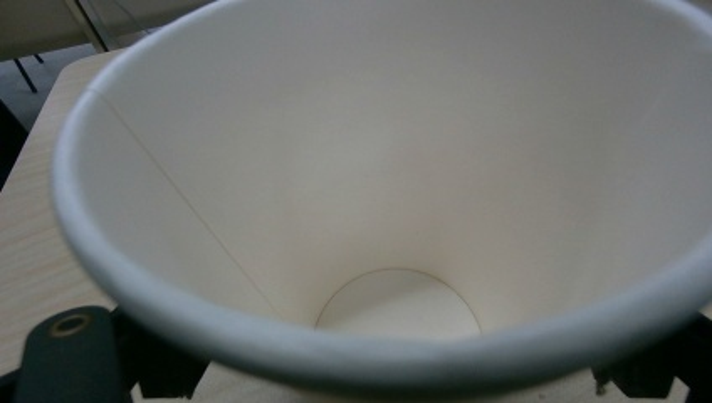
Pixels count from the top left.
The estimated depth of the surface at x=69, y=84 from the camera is 31.2 cm.
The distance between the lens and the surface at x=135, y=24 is 134.2 cm.
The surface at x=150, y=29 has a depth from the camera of 136.4 cm.
